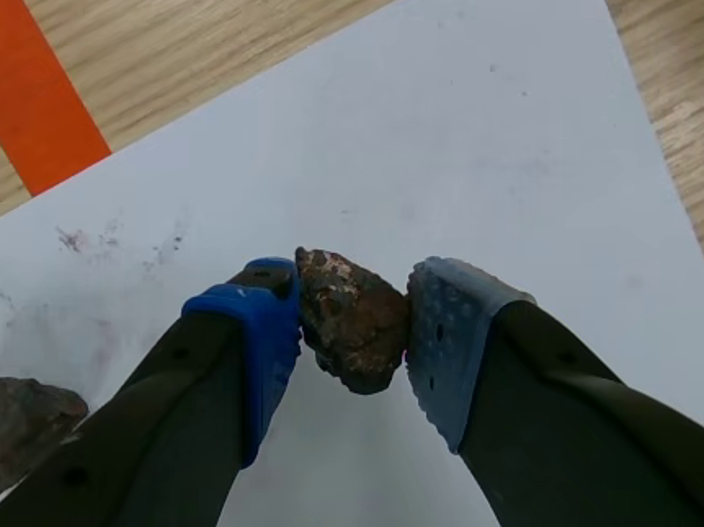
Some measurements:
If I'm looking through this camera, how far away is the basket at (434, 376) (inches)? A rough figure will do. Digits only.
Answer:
Not visible.
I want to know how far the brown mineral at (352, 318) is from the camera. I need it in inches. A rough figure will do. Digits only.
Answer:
5
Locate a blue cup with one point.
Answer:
No blue cup in this image.
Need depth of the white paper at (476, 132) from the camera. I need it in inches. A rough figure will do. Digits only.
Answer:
6
